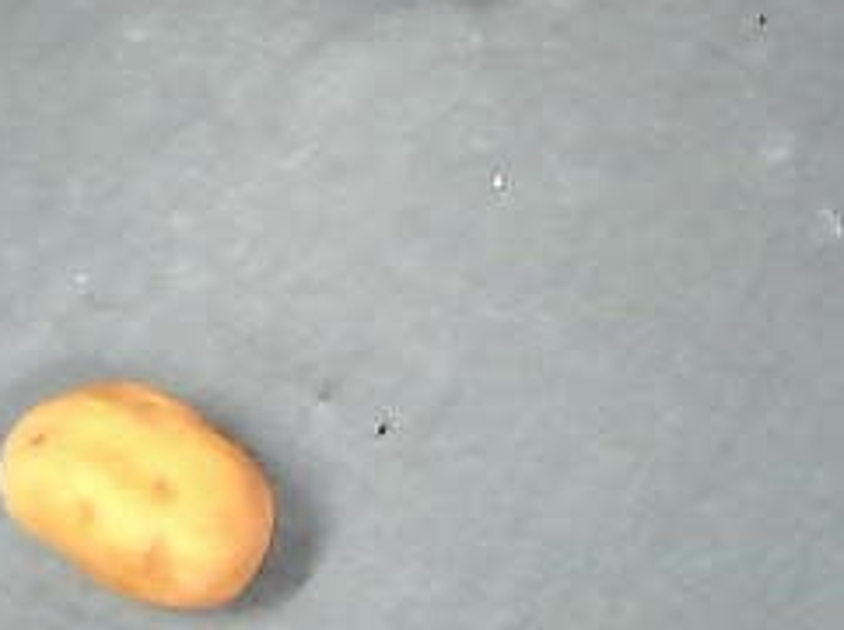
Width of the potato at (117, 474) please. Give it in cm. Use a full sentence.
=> The span of the potato at (117, 474) from edge to edge is 6.0 cm.
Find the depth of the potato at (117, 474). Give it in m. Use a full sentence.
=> In this image, the depth of the potato at (117, 474) is roughly 0.479 m.
